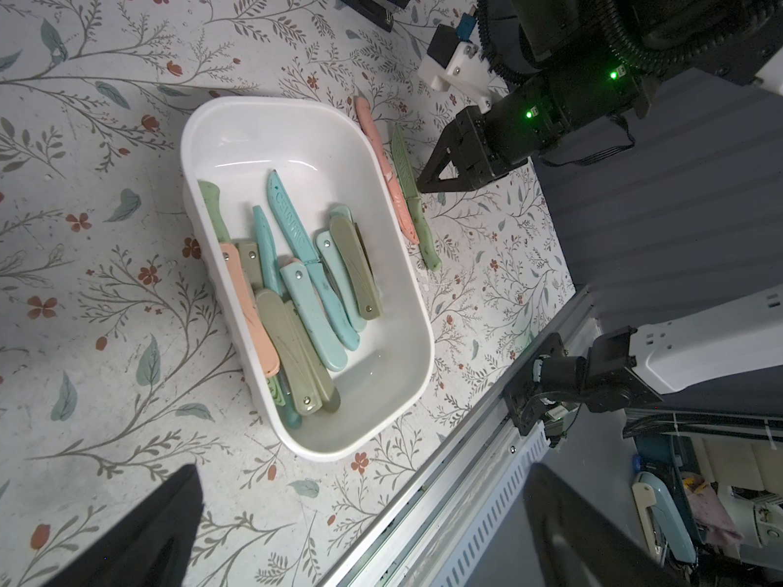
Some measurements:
Would lining up on the white storage box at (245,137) mean heading right? Yes or no?
no
Distance the end effector must still advance to draw even with the white storage box?
23 cm in the pointing direction.
Where is the white storage box vertically relative to where my hand is pointing, in the wrist camera image?
Offset is 7 cm up.
